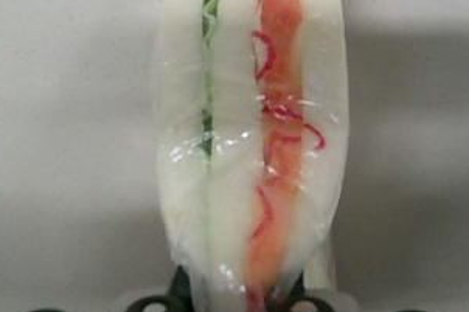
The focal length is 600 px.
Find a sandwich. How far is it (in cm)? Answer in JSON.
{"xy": [250, 140], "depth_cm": 14.4}
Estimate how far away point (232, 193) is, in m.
0.137
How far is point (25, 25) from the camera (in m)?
0.208
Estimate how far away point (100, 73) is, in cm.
21.3
